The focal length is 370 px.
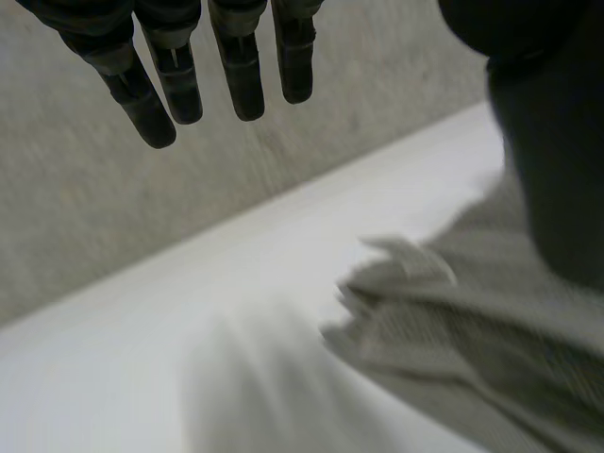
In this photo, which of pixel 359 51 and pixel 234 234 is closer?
pixel 234 234

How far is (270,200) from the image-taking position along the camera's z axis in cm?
70.4

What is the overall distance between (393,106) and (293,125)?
0.761ft

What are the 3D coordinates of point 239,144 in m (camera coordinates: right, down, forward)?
(-0.115, -0.153, 0.667)

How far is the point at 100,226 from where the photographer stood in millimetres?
603

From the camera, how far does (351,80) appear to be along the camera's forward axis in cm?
73.0

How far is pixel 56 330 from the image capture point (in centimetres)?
47.2

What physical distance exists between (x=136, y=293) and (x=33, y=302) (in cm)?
22.7

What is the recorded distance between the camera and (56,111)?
54.9 cm

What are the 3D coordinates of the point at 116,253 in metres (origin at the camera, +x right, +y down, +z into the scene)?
(-0.314, 0.040, 0.621)

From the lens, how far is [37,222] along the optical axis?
22.35 inches

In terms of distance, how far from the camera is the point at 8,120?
1.736 feet

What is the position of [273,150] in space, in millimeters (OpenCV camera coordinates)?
(-56, -148, 694)

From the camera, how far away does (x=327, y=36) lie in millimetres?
694

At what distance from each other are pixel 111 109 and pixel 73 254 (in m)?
0.240

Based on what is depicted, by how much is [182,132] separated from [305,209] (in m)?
0.249

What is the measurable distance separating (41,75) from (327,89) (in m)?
0.465

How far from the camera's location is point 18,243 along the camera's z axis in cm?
56.3

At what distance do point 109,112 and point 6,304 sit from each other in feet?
1.116

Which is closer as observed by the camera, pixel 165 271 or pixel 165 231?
pixel 165 271

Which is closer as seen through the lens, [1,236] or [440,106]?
[1,236]
